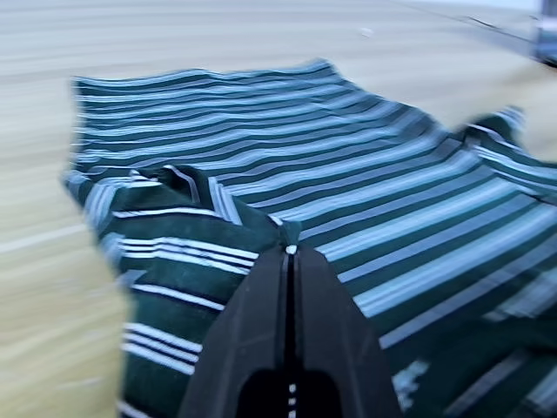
Query: What is the true 3D distance from the spot at 513,330 to the spot at 413,251 in inches?
Result: I get 2.2 inches.
Query: From the camera's point of view, is the spot at 228,219 more than 8 inches away?
Result: No.
Query: Which object, the spot at 297,178 or the spot at 469,329, has more distance to the camera?
Result: The farther one is the spot at 297,178.
Query: what depth is the spot at 300,176 at
(Unit: inches)
Result: 7.3 inches from the camera.
Query: The spot at 513,330 is how far from the camera in inches?
Result: Roughly 4.7 inches.
Query: So how far away from us is the spot at 279,193 in this picture in inches?
Result: I'd estimate 6.7 inches.
